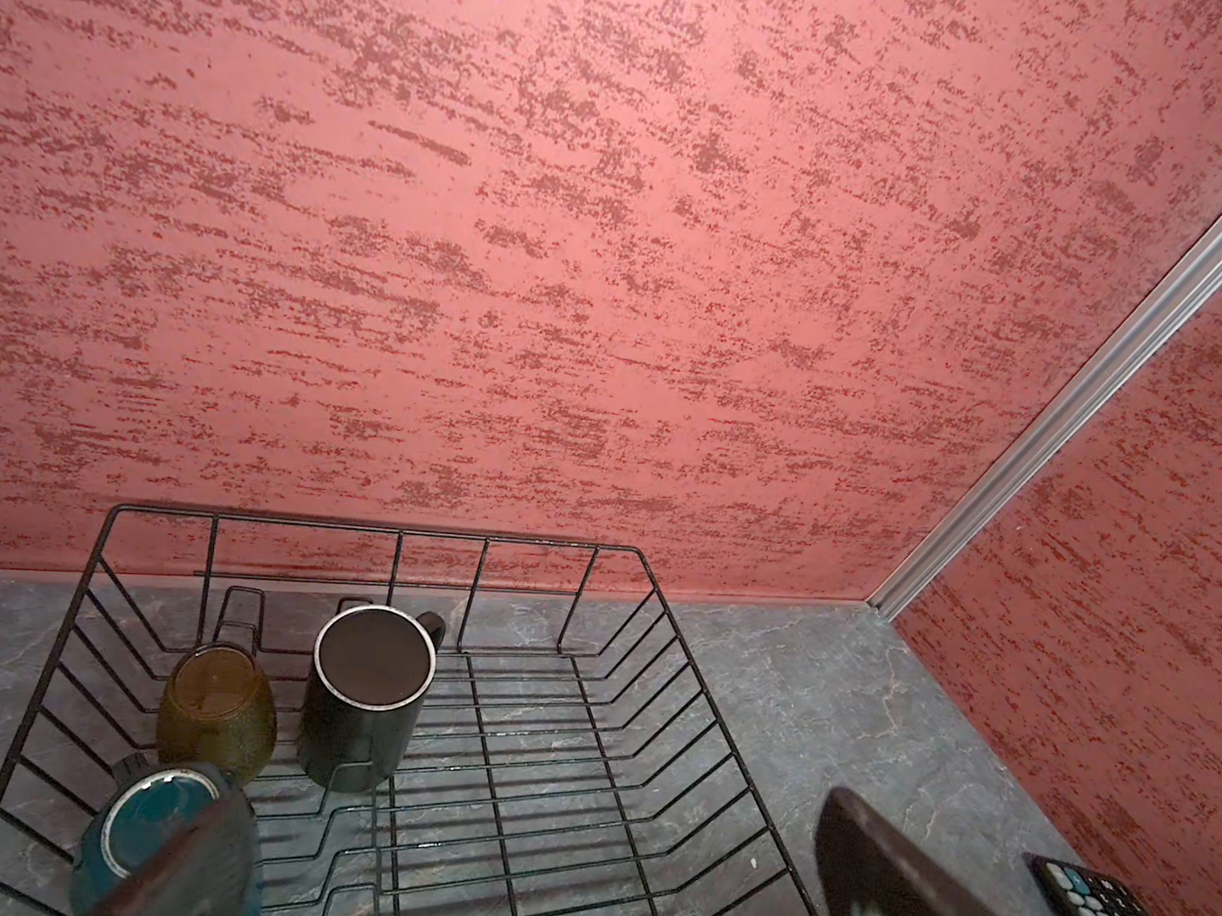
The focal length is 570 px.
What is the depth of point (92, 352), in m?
0.400
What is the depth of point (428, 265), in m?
0.417
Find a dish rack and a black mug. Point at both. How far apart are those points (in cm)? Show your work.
Dish rack: at (564, 859), depth ≈ 45.1 cm
Black mug: at (371, 676), depth ≈ 36.8 cm
Difference across the image ≈ 20.5 cm
Depth difference = 45.1 − 36.8 = 8.3 cm
Straight-line distance = √(difference across the image² + depth difference²) = √(20.5² + 8.3²) = 22.1 cm
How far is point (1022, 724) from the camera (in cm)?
75.8
